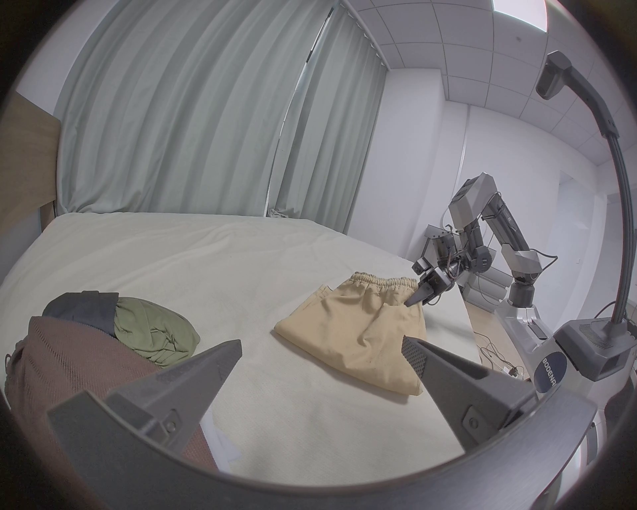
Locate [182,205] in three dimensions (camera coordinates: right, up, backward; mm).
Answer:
(-847, 309, -878)

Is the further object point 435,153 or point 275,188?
point 435,153

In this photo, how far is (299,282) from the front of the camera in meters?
0.475

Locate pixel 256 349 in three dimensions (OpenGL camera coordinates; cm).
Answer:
(-9.6, -14.6, -23.9)

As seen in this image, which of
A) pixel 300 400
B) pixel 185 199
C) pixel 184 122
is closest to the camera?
pixel 300 400

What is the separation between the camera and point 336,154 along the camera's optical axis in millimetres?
1716

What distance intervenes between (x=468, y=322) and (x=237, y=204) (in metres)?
1.482

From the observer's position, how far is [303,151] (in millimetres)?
1362

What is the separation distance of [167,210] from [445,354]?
1.265 meters

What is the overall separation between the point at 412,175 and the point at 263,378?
239.7 cm

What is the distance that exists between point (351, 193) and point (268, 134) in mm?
1359

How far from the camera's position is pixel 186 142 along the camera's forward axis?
724 mm

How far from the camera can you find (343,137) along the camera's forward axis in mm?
1635

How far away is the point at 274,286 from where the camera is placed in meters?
0.422

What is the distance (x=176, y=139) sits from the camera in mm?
677

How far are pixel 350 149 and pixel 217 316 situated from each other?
211.3 centimetres

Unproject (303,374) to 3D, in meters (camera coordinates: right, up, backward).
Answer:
(-0.022, -0.174, -0.220)

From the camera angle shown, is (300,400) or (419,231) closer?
(300,400)

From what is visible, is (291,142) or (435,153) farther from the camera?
(435,153)

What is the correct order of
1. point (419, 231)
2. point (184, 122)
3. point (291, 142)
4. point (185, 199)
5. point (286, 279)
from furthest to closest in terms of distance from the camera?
point (419, 231)
point (291, 142)
point (185, 199)
point (184, 122)
point (286, 279)

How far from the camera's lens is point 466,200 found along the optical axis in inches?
12.82

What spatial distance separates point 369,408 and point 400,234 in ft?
7.193

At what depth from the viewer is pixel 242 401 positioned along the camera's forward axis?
15.7 centimetres
